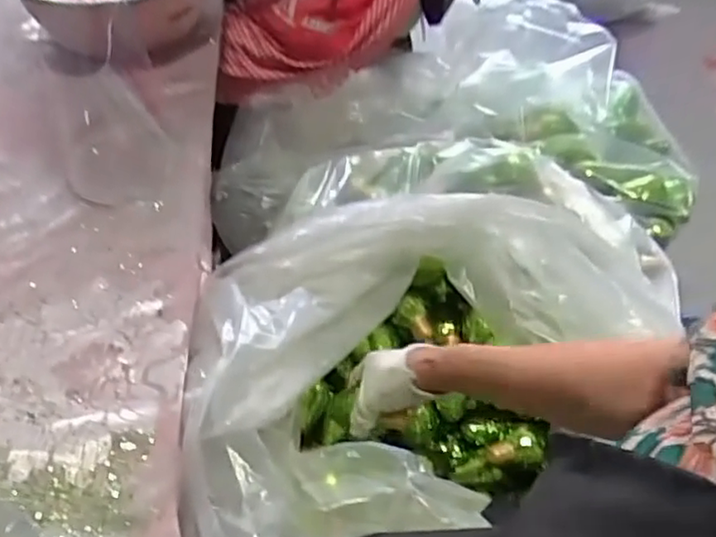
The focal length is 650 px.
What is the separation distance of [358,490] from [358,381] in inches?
5.55

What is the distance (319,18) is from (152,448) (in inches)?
31.65

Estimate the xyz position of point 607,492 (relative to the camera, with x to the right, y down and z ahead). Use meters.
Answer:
(0.081, 0.075, 0.220)

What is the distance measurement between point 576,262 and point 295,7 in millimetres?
637

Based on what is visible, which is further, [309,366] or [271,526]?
[309,366]

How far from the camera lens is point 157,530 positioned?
419mm

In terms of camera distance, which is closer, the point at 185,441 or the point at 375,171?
the point at 185,441

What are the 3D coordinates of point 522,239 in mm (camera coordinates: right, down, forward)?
(165, -27, 699)

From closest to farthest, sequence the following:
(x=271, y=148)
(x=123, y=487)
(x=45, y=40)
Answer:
(x=123, y=487) < (x=45, y=40) < (x=271, y=148)

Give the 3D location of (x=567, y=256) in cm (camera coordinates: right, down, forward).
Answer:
(20.3, -0.8, 68.0)

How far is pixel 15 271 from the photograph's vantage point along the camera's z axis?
0.566 metres

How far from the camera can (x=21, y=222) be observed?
1.993ft

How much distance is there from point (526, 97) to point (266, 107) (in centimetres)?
40.8

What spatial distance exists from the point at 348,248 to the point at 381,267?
0.171 feet

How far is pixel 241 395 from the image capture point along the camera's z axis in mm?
544

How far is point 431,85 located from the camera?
1.242 metres

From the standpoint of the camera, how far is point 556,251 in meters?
0.684

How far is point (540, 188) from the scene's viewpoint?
2.808 feet

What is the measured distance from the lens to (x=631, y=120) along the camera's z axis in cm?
109.2

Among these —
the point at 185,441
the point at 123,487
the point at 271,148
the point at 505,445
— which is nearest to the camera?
the point at 123,487

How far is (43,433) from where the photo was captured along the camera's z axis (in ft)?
1.502

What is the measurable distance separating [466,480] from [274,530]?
0.285 metres

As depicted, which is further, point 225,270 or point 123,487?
point 225,270
